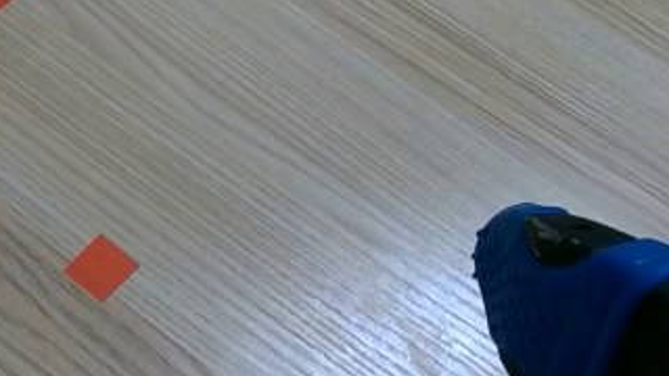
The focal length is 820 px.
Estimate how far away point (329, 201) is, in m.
0.325
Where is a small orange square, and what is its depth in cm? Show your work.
Location: (103, 266)
Opposite edges: (81, 288), (119, 249)
Span in the image = √((119 − 81)² + (288 − 249)²) = 54 px
Physical span ≈ 2.0 cm
Distance from the camera = focal length × physical span ÷ span in the image = 820 × 2.0 ÷ 54 = 30.4 cm
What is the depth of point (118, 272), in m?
0.300
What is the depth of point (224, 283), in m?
0.304
